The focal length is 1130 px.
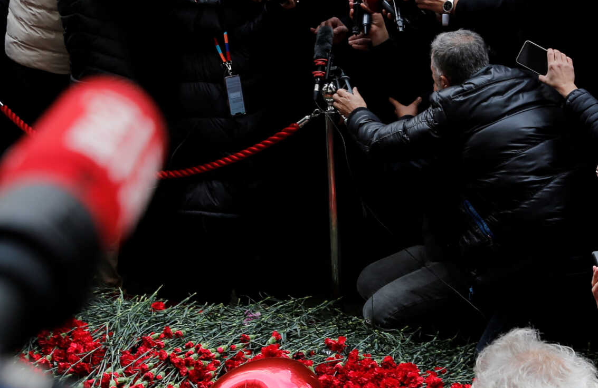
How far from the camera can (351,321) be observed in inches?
181

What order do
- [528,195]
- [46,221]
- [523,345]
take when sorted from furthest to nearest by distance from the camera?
[528,195] > [523,345] > [46,221]

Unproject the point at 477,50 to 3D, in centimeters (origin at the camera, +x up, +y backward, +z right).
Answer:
(55, -432, 69)

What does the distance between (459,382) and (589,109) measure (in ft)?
3.63

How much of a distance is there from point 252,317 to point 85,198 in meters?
3.88

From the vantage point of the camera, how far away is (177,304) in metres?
4.82

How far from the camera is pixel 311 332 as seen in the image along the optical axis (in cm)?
442

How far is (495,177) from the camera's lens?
4.15 metres

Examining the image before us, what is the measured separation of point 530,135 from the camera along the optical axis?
414cm

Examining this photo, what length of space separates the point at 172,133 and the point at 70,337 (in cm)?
123

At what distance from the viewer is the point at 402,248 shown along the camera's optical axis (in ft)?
16.9

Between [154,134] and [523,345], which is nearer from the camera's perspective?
[154,134]

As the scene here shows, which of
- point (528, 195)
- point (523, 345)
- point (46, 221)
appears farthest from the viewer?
point (528, 195)

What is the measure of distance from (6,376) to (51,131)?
0.64ft

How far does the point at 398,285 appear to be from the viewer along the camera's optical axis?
4.56 m

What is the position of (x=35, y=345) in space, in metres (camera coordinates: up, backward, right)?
(-0.57, -4.35, -0.99)

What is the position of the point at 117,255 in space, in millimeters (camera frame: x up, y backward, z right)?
(-296, -5456, -861)

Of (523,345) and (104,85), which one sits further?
(523,345)

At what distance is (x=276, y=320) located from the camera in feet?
14.9

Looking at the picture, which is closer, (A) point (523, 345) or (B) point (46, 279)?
(B) point (46, 279)

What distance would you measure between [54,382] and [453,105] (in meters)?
3.45

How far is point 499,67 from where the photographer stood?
4291mm

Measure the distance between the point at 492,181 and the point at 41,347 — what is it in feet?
5.96
